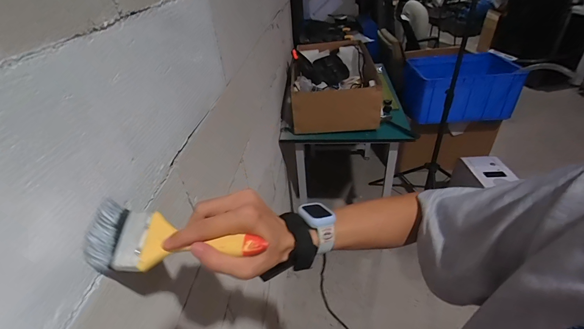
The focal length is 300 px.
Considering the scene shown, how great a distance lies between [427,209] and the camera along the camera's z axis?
37.7 cm

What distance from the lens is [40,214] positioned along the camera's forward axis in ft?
0.806

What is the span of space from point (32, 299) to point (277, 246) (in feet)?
0.676

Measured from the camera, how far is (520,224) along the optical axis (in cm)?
26.7

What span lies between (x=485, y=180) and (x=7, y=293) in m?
1.835

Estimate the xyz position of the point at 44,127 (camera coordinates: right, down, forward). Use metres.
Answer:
(-0.206, -0.031, 0.252)

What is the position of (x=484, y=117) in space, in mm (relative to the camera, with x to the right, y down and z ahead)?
(1180, -287, 1858)

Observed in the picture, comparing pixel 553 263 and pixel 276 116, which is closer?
pixel 553 263

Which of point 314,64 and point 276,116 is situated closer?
point 276,116

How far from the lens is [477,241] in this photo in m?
0.307

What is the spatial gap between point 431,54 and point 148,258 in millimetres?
2104

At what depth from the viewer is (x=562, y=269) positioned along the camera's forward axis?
221 mm

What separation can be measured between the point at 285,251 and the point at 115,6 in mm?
328

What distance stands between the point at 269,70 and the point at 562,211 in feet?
3.490

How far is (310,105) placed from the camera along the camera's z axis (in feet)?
4.194

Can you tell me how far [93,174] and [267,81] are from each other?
0.933m

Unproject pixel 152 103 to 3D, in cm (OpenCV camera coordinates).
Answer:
(-19.0, -8.3, 41.3)

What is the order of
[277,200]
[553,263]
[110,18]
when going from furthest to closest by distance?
[277,200], [110,18], [553,263]

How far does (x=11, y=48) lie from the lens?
8.91 inches

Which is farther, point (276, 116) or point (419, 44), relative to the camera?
point (419, 44)

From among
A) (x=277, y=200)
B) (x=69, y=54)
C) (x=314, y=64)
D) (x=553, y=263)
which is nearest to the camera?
(x=553, y=263)

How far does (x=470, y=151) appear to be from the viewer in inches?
86.53

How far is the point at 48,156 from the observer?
0.841 ft
